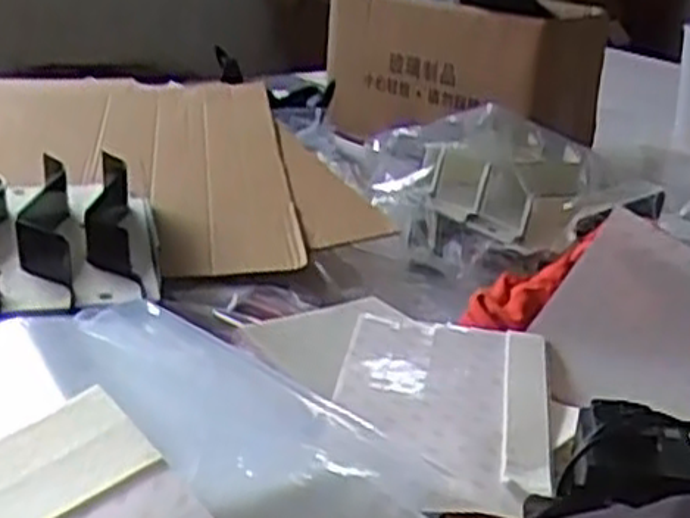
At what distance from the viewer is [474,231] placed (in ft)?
3.049

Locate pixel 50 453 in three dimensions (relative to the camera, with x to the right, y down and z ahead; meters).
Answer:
(-0.168, 0.111, 0.566)

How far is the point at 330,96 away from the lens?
1.409 metres

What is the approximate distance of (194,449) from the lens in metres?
0.590

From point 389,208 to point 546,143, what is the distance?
187 mm

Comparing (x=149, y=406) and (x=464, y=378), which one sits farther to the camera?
(x=464, y=378)

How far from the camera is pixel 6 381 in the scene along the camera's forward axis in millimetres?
669

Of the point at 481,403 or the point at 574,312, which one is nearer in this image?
the point at 481,403

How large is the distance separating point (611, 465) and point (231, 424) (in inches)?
9.47

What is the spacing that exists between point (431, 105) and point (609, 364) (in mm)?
619

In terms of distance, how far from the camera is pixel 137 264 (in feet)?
2.666

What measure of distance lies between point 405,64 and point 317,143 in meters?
0.193

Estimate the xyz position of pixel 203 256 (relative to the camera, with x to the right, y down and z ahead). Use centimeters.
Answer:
(-12.8, -0.2, 89.6)

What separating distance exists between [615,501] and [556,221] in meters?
0.421

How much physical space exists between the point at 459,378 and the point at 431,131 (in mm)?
356

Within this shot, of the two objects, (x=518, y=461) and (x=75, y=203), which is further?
(x=75, y=203)

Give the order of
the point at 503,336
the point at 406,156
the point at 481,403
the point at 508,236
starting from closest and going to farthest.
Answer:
1. the point at 481,403
2. the point at 503,336
3. the point at 508,236
4. the point at 406,156

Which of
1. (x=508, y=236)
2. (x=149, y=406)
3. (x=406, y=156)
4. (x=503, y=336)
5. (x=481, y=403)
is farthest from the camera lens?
(x=406, y=156)

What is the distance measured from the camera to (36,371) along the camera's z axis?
0.677 metres

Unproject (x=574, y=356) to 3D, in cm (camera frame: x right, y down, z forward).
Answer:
(18.4, 7.8, 78.2)

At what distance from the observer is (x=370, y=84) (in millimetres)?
1349

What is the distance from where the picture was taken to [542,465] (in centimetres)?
63.6

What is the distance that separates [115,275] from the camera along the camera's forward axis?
800 millimetres
